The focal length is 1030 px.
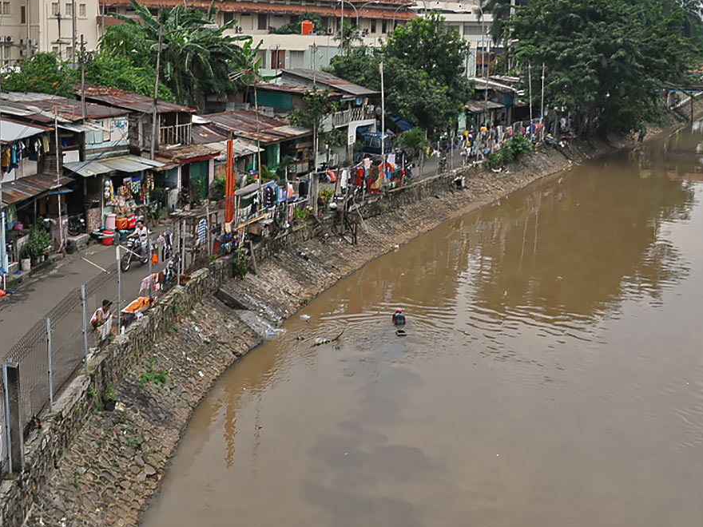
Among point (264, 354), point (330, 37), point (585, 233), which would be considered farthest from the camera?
point (330, 37)

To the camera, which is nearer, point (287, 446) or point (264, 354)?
point (287, 446)

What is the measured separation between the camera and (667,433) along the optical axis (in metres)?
18.1

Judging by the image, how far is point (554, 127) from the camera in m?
52.9

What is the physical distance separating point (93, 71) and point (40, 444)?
2020cm

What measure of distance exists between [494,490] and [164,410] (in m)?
5.66

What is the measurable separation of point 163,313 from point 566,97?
35652mm

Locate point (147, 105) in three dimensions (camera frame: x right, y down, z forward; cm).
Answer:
(-565, -436, 2851)

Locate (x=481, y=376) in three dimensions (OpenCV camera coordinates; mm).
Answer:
(2602, 2266, 20604)

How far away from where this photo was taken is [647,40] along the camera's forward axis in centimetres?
5089

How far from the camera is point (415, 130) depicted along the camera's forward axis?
3783cm

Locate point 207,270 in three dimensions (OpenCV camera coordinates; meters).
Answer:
(-3.09, 0.15, 22.07)

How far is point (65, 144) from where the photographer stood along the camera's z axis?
81.0 ft

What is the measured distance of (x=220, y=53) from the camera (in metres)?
35.9

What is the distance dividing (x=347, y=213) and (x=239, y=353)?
9.92 meters

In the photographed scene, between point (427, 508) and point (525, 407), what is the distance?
4.53m

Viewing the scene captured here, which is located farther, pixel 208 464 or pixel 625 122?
pixel 625 122

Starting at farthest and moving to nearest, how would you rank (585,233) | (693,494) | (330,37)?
(330,37) → (585,233) → (693,494)

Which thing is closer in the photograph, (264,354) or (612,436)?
(612,436)

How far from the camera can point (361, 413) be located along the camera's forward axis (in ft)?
60.3

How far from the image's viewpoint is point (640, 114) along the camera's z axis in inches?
2162

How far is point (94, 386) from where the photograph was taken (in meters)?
15.7

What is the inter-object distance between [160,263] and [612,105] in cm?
3642
